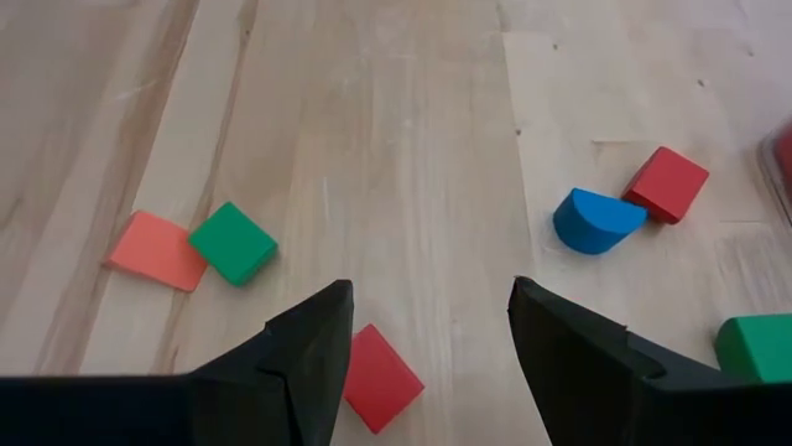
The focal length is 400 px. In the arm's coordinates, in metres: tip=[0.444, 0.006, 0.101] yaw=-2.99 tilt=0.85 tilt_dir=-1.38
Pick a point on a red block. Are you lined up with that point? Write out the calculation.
Red block: at (378, 377)
Where the gripper would land if it went straight down: (429, 361)
Error right in the picture ~ -0.024 m
Error up in the picture ~ -0.011 m
Picture right, in the arm's axes = (cos(yaw), sin(yaw)) = (cos(-2.99), sin(-2.99)) = (-0.989, -0.151)
Picture up, in the arm's axes = (-sin(yaw), cos(yaw)) = (0.151, -0.989)
Move = error right * picture right + error up * picture up = -0.024 * (-0.989, -0.151) + (-0.011) * (0.151, -0.989) = (0.022, 0.015) m
Goal = tip + move = (0.444, 0.006) + (0.022, 0.015) = (0.466, 0.021) m
Distance to move = sqrt(0.022**2 + 0.015**2) = 0.027 m
Lined up (within 0.02 m)? 0.027 >= 0.02, so no
